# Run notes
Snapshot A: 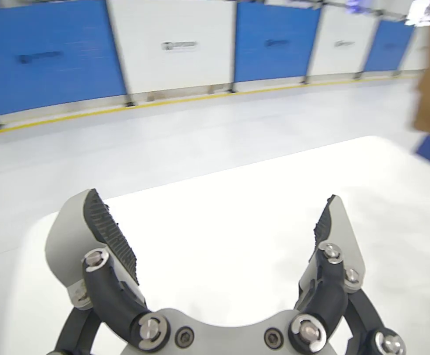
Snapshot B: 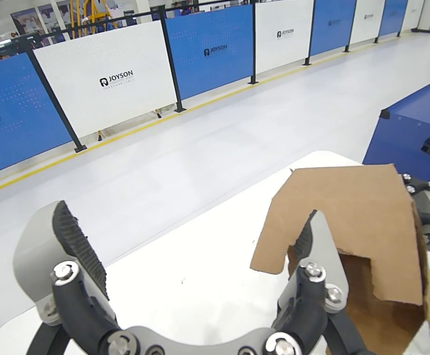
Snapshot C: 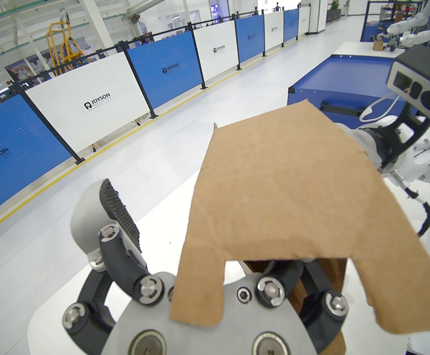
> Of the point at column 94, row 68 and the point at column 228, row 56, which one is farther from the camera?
the point at column 228, row 56
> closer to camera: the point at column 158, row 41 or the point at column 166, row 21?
the point at column 158, row 41
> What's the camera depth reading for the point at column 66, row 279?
about 105.7 centimeters
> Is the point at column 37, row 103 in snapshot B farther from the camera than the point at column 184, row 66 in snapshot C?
no
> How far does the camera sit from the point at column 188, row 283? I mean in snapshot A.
about 30.8 centimeters
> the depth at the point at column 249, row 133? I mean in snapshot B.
about 237.5 centimeters
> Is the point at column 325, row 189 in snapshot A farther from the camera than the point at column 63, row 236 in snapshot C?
no
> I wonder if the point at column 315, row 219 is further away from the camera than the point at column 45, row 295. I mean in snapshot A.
yes
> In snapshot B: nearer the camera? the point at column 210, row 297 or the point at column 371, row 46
the point at column 210, row 297
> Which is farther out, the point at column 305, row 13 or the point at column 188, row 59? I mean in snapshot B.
the point at column 305, row 13
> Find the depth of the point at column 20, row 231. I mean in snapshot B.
about 152.1 centimeters
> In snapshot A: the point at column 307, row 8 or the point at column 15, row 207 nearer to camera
the point at column 15, row 207
